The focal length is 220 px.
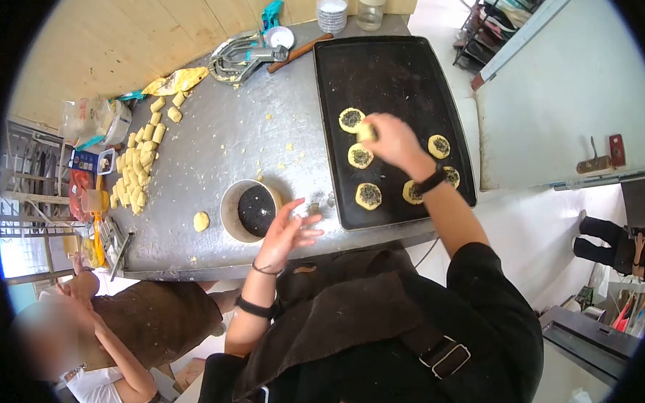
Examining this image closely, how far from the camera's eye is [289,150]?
0.60 m

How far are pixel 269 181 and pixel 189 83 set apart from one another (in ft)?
1.69

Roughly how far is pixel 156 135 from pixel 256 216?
0.53m

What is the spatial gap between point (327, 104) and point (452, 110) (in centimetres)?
38.0

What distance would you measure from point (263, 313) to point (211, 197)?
405mm

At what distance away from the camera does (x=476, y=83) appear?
124.1 cm

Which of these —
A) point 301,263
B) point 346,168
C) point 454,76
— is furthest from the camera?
point 454,76

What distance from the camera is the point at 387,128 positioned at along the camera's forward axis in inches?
15.40

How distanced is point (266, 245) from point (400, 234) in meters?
0.35

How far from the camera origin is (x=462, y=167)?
54.9cm

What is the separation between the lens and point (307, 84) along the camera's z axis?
610 mm

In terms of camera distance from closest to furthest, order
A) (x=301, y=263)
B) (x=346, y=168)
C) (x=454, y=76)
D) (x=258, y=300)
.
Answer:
(x=258, y=300) < (x=301, y=263) < (x=346, y=168) < (x=454, y=76)

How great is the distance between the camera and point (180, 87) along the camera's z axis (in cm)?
62.6

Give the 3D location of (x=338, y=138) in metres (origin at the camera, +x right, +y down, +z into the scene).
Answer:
(0.041, -0.169, 0.584)

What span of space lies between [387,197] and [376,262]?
7.97 inches

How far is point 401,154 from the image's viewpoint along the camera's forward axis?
1.233 feet

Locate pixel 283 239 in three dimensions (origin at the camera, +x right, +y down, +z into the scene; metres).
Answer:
(-0.066, 0.065, 0.373)

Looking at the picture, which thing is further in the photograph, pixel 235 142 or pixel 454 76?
pixel 454 76

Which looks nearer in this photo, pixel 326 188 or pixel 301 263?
pixel 301 263

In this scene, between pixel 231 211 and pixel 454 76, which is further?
pixel 454 76

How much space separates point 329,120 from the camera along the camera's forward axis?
0.59m

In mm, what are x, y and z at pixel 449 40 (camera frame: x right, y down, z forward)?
(1060, -1383, 1297)

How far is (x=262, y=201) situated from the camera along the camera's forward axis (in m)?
0.59
